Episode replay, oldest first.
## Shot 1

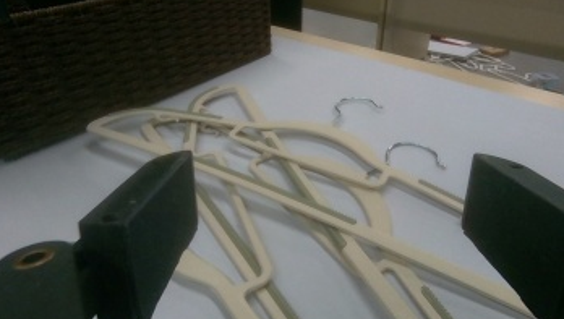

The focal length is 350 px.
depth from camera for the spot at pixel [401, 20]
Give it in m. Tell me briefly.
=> Roughly 1.701m from the viewpoint.
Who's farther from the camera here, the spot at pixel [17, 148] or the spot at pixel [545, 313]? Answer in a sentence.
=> I think the spot at pixel [17, 148].
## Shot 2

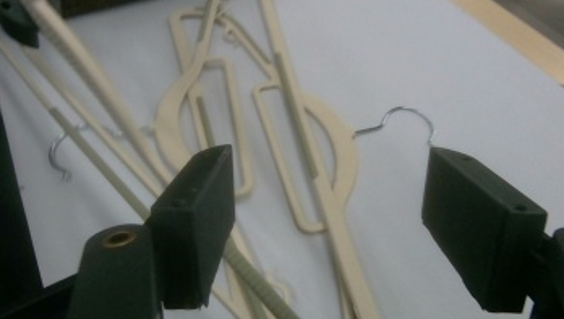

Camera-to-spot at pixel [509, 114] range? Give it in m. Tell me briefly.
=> Maybe 0.331m.
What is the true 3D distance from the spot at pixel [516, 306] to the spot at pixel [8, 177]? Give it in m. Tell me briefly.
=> Best guess: 0.331m.
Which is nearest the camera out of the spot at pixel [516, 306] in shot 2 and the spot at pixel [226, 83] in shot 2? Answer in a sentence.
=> Pretty sure it's the spot at pixel [516, 306] in shot 2.
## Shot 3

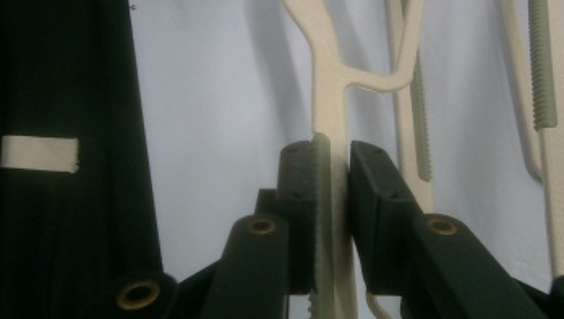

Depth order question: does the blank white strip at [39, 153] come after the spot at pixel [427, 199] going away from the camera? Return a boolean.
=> True
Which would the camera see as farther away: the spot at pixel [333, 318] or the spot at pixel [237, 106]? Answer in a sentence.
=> It would be the spot at pixel [237, 106].
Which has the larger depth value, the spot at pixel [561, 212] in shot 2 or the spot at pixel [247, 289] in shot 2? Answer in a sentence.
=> I'd go with the spot at pixel [561, 212] in shot 2.
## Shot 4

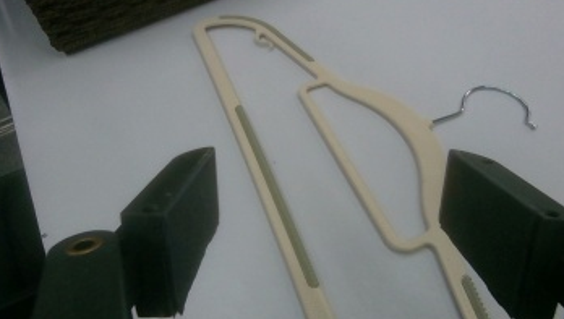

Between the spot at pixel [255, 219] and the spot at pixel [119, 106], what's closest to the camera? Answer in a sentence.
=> The spot at pixel [255, 219] sits closer.
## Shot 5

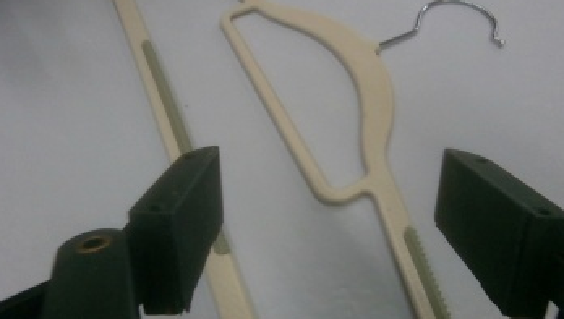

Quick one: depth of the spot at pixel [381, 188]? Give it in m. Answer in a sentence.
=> It's about 0.157m away.
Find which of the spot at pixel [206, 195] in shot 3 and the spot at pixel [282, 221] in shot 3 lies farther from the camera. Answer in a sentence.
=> It would be the spot at pixel [206, 195] in shot 3.
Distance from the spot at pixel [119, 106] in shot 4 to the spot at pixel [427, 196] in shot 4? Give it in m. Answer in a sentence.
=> I get 0.242m.
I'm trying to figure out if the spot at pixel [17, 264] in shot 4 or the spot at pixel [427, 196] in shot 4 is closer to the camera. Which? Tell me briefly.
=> Going with the spot at pixel [427, 196] in shot 4.
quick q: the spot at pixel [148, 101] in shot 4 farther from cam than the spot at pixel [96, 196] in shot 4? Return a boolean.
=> True
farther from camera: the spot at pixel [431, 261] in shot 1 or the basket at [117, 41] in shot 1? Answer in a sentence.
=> The basket at [117, 41] in shot 1, it's more distant.
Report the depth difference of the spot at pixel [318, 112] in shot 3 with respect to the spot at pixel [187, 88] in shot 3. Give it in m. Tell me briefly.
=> About -0.058m.
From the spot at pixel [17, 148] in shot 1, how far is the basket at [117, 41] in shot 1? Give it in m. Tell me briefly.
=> Roughly 0.139m in a straight line.
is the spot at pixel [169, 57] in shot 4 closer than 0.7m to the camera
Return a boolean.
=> True
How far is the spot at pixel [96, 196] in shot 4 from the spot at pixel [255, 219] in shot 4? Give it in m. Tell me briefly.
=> Around 0.108m, point to point.
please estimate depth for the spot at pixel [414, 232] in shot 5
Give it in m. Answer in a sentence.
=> It's roughly 0.145m from the lens.
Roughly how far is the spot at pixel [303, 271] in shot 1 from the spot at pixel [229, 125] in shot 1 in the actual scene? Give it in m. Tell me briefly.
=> Around 0.194m.
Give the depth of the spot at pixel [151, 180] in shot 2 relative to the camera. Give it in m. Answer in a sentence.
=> Its depth is about 0.276m.
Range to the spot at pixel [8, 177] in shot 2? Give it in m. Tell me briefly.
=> Estimated at 0.278m.
